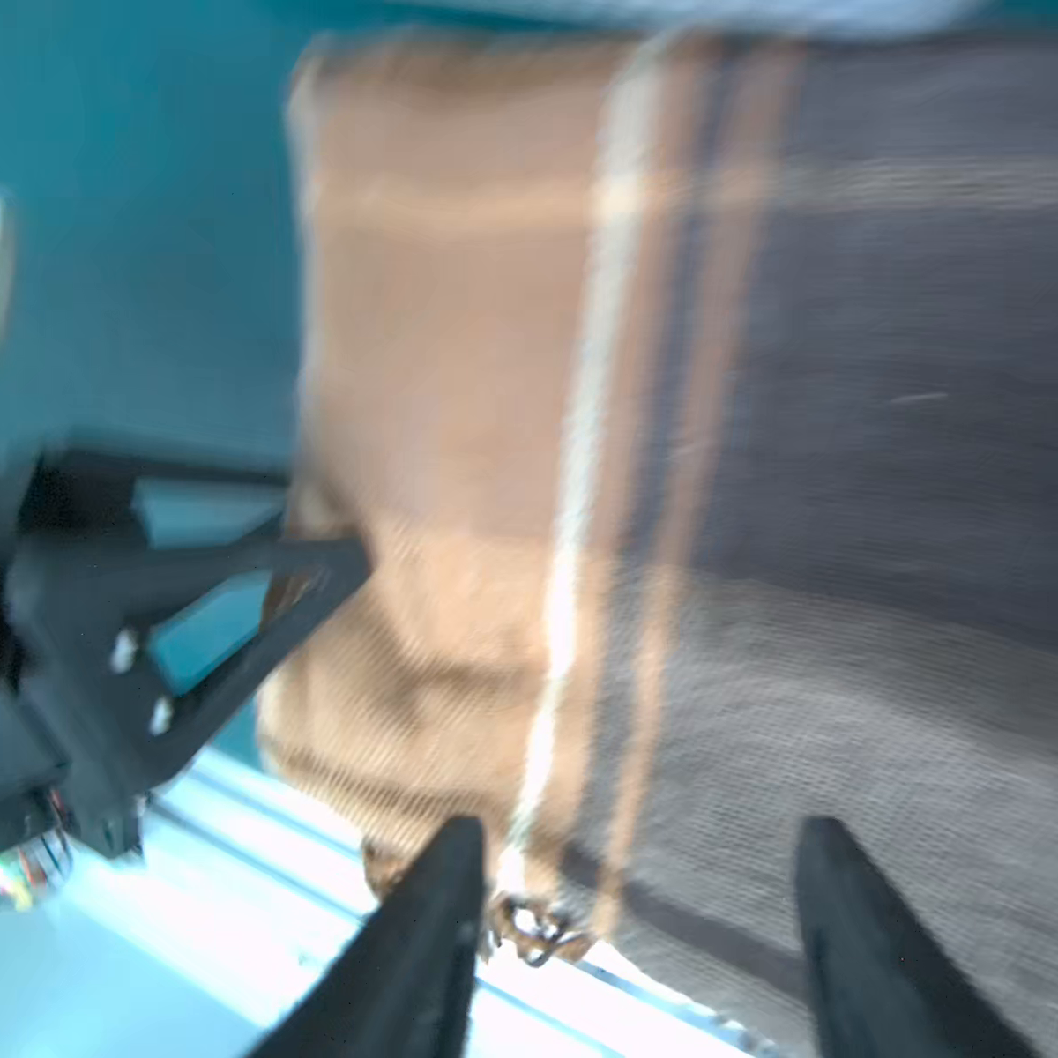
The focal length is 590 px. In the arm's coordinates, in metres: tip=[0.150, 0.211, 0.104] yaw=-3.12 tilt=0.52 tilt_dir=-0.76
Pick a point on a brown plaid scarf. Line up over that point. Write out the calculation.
Brown plaid scarf: at (835, 383)
Where the gripper would land: (718, 689)
Offset right in the picture ≈ 0.027 m
Offset up in the picture ≈ 0.078 m
Picture right, in the arm's axes = (cos(yaw), sin(yaw)) = (cos(-3.12), sin(-3.12)) = (-1.000, -0.022)
Picture up, in the arm's axes = (-sin(yaw), cos(yaw)) = (0.022, -1.000)
Move = offset right * picture right + offset up * picture up = 0.027 * (-1.000, -0.022) + 0.078 * (0.022, -1.000) = (-0.025, -0.079) m
Target = tip + move = (0.150, 0.211) + (-0.025, -0.079) = (0.125, 0.132) m
Length of the move = sqrt((-0.025)^2 + (-0.079)^2) = 0.083 m
Lined up before the move (within 0.02 m)? 0.083 >= 0.02, so no
